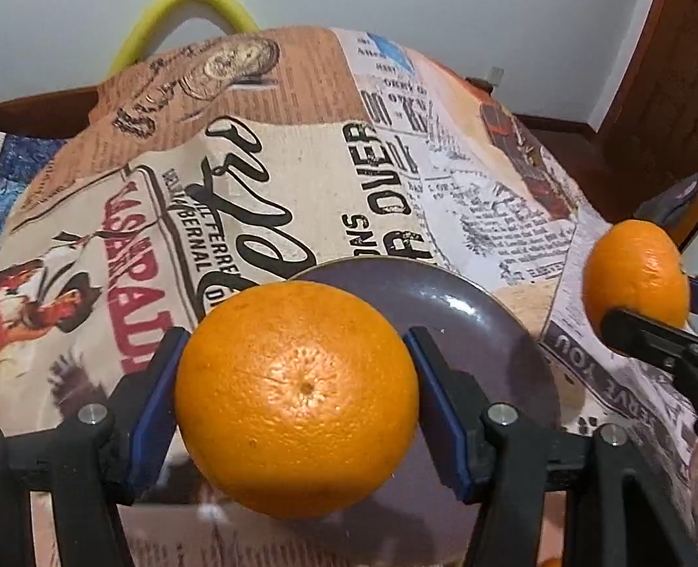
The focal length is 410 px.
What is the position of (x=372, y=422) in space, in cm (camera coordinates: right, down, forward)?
(0.6, 3.1, 8.6)

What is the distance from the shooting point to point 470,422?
0.263 feet

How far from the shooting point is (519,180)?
0.427 m

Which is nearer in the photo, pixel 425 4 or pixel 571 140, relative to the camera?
pixel 425 4

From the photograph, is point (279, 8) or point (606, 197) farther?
point (606, 197)

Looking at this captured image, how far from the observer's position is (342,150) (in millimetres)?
374

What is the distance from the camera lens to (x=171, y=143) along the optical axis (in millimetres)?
365

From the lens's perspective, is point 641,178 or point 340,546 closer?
point 340,546

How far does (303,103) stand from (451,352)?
0.991ft

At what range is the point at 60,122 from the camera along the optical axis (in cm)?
56.8

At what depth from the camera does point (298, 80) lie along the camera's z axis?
0.416 m

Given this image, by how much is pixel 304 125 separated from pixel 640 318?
0.346 m

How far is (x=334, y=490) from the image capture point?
8.3 centimetres

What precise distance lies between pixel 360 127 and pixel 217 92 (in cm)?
16.8

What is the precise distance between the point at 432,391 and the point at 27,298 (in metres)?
0.253

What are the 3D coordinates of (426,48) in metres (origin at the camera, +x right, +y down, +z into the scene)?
(0.326, -0.895, 1.364)

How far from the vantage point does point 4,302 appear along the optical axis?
19.4 centimetres
